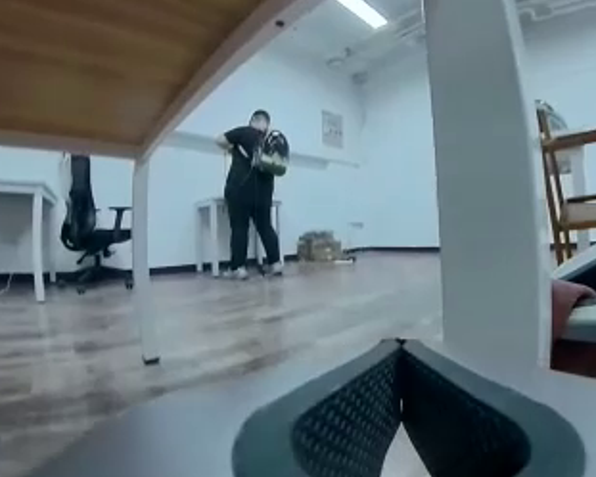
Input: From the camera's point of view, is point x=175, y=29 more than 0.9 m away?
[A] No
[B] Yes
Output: A
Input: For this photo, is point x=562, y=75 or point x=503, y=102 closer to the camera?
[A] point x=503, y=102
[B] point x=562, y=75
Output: A
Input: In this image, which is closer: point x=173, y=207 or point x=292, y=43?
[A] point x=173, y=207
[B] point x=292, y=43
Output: A
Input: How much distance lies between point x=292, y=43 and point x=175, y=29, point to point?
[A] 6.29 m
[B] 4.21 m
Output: B
